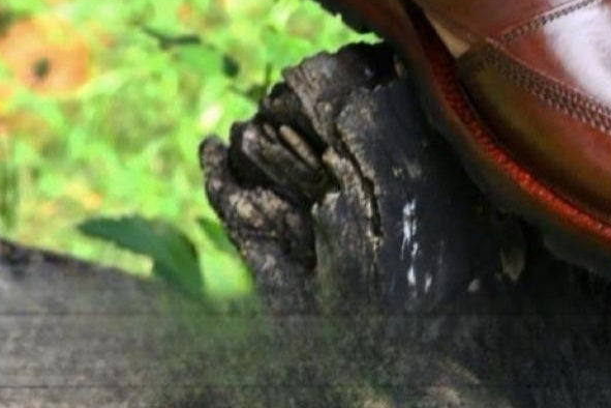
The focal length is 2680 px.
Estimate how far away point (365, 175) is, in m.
0.910
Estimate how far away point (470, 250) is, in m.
0.919
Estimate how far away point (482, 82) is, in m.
0.866
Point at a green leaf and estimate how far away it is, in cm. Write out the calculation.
Position in the image: (155, 246)
Endpoints: (86, 219), (204, 280)
Size in the image = √((204 − 86)² + (280 − 219)²) = 133 px
Real size ≈ 5.0 cm
Depth = focal length × real size ÷ size in the image = 2680 × 5.0 ÷ 133 = 100.8 cm
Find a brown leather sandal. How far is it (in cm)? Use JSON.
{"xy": [555, 50], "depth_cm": 85.1}
